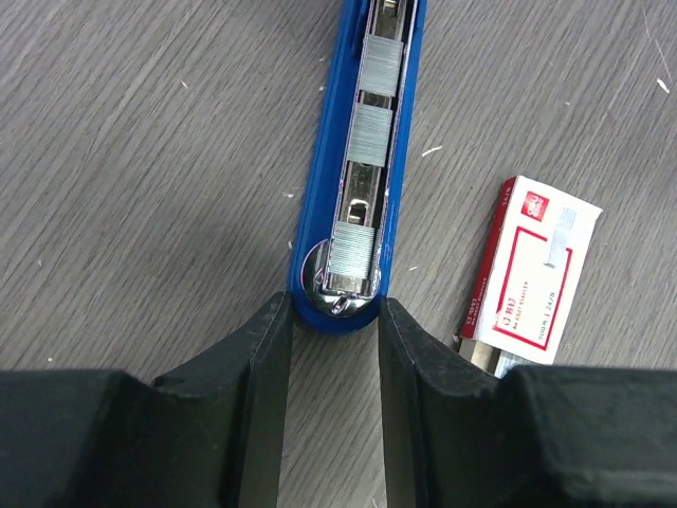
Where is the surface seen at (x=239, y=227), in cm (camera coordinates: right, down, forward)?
(-3.6, -1.1, 15.3)

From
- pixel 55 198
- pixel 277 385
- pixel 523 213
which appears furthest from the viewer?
pixel 523 213

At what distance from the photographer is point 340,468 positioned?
15.4cm

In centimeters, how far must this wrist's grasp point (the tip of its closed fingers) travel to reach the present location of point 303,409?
4.1

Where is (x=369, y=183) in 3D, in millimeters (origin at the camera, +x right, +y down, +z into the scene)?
(11, -26, 149)

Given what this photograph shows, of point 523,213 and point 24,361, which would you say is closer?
point 24,361

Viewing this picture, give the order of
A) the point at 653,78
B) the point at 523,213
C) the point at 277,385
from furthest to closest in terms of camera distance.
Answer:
the point at 653,78 → the point at 523,213 → the point at 277,385

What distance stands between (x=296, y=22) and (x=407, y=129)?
0.06 metres

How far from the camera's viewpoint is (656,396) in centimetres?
3.3

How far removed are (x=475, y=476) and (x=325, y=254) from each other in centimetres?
9.7

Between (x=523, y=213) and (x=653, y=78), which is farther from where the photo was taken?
(x=653, y=78)

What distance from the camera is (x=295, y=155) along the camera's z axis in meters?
0.16

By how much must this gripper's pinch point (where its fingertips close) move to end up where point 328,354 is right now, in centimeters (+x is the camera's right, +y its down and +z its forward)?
(-0.2, 2.0, 0.6)

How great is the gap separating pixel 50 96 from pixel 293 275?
0.345ft

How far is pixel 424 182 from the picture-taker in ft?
0.55

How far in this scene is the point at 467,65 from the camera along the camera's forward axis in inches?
6.92

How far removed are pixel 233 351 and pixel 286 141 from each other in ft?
0.31

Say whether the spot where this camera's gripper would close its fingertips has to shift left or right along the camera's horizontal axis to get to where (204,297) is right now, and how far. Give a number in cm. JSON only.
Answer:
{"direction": "left", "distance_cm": 4.6}

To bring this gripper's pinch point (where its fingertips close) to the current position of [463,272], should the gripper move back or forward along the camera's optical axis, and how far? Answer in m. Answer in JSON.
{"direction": "forward", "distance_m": 0.019}

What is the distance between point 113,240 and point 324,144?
82 mm

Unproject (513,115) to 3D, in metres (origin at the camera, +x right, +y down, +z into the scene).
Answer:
(0.076, -0.061, 0.178)

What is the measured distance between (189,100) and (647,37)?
0.697 feet

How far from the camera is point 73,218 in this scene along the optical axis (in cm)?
14.2

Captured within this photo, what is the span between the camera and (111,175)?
0.14 meters

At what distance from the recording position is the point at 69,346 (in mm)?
139

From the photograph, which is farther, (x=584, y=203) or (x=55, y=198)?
(x=584, y=203)

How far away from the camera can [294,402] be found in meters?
0.15
